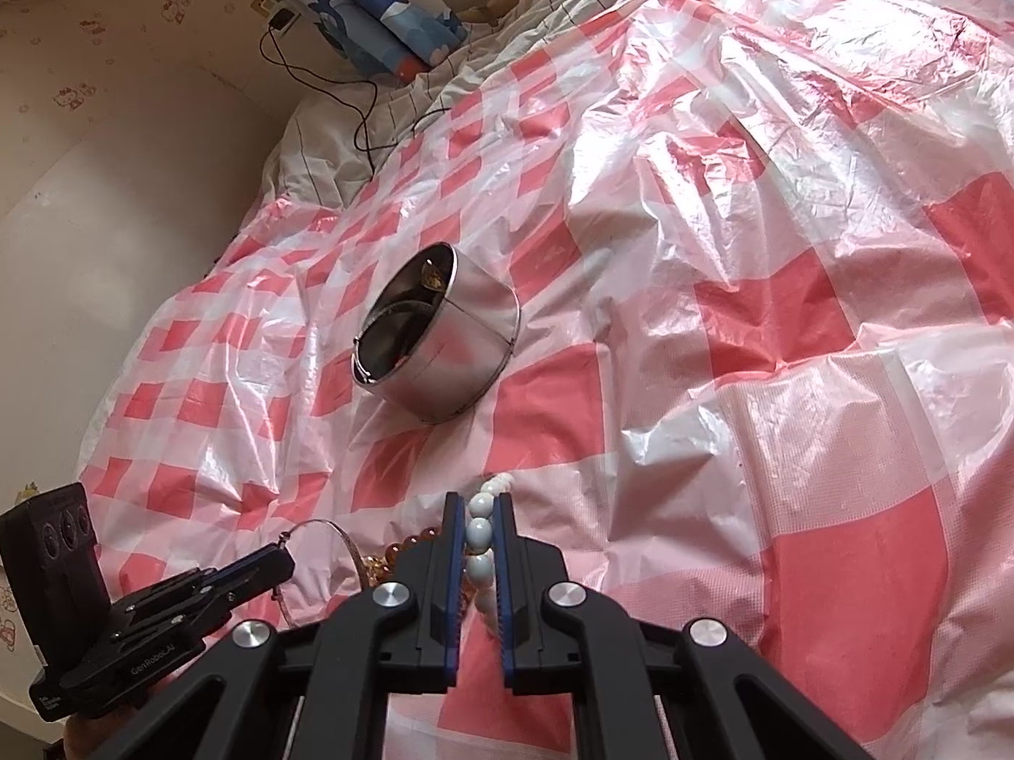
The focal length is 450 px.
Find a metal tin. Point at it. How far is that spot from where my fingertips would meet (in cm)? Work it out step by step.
Where the fingertips would meet: at (483, 522), depth: about 12.9 cm
Metal tin: at (438, 335), depth: about 21.7 cm
Forward = object depth - fingertip depth = 21.7 - 12.9 = 8.8 cm
Right of the fingertips: about -2.1 cm
Down from the fingertips: about -6.7 cm
Straight-line distance = sqrt(forward^2 + right^2 + down^2) = sqrt(8.8^2 + (-2.1)^2 + (-6.7)^2) = 11.3 cm
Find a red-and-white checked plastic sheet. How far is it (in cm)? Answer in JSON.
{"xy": [767, 203], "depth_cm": 14.9}
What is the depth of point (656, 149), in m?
0.206
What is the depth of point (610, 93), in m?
0.282
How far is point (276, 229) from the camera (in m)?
0.679
